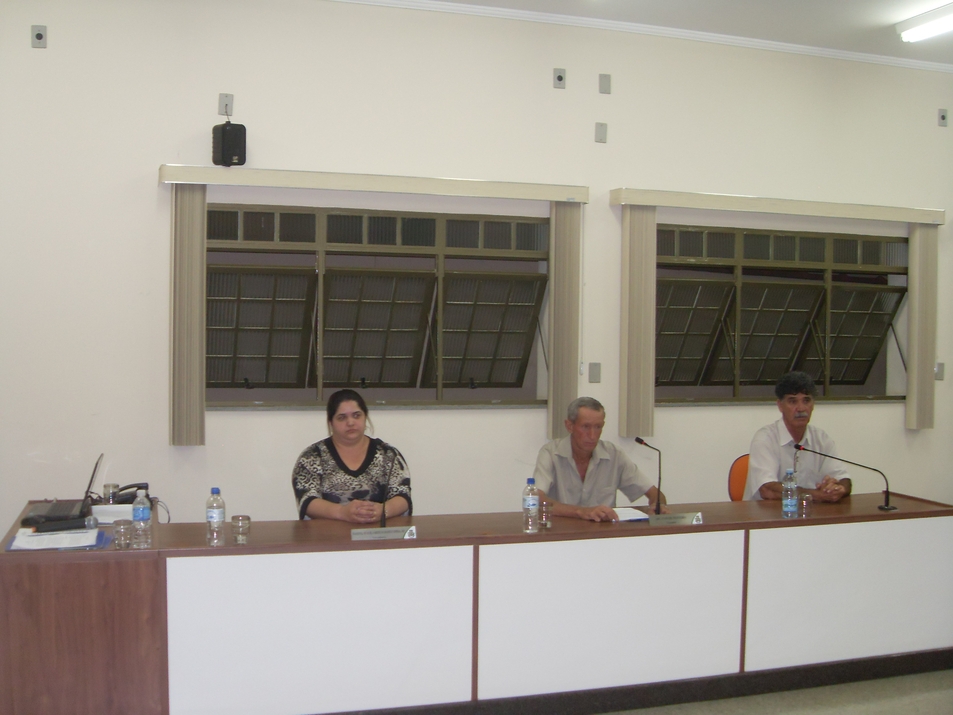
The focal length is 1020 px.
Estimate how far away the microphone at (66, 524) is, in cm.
365.6
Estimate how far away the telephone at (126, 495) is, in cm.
438.3
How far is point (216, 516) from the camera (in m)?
3.555
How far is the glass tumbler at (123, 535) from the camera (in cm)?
350.2
